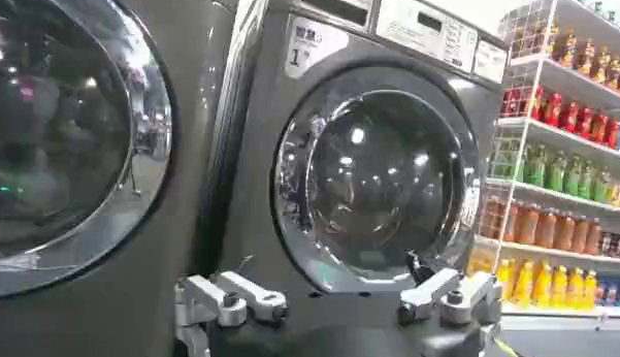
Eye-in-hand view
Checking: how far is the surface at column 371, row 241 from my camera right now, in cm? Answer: 81 cm
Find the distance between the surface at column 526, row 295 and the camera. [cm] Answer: 205 cm
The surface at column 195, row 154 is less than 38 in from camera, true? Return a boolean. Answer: True
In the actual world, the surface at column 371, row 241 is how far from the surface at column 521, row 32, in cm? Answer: 165 cm
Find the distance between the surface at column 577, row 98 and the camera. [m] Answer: 1.98 m
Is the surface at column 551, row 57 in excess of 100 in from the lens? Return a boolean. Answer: False
